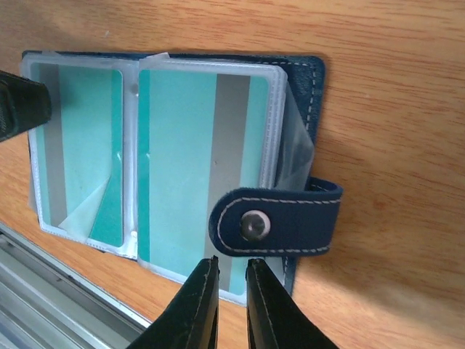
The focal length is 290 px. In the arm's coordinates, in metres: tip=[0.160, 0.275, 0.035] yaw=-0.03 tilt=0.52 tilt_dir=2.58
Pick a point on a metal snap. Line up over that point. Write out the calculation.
Metal snap: at (252, 225)
Going straight down, the gripper lands at: (251, 252)
Gap right in the picture ≈ 0.009 m
Gap up in the picture ≈ 0.021 m
Picture right, in the arm's axes = (cos(yaw), sin(yaw)) = (cos(-0.03), sin(-0.03)) = (1.000, -0.030)
Picture up, in the arm's axes = (-sin(yaw), cos(yaw)) = (0.030, 1.000)
Move = gap right × picture right + gap up × picture up = 0.009 × (1.000, -0.030) + 0.021 × (0.030, 1.000) = (0.010, 0.021) m
Target = tip + move = (0.160, 0.275) + (0.010, 0.021) = (0.170, 0.296) m
Length of the move = √(0.010² + 0.021²) = 0.023 m
Lined up before the move (within 0.02 m)? 0.023 ≥ 0.02, so no
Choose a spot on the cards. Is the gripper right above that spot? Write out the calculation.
Cards: at (182, 145)
Going straight down, the gripper lands at: (251, 252)
Gap right in the picture ≈ -0.029 m
Gap up in the picture ≈ 0.040 m
Picture right, in the arm's axes = (cos(yaw), sin(yaw)) = (cos(-0.03), sin(-0.03)) = (1.000, -0.030)
Picture up, in the arm's axes = (-sin(yaw), cos(yaw)) = (0.030, 1.000)
Move = gap right × picture right + gap up × picture up = -0.029 × (1.000, -0.030) + 0.040 × (0.030, 1.000) = (-0.028, 0.041) m
Target = tip + move = (0.160, 0.275) + (-0.028, 0.041) = (0.132, 0.316) m
Length of the move = √((-0.028)² + 0.041²) = 0.050 m
Lined up (within 0.02 m)? 0.050 ≥ 0.02, so no
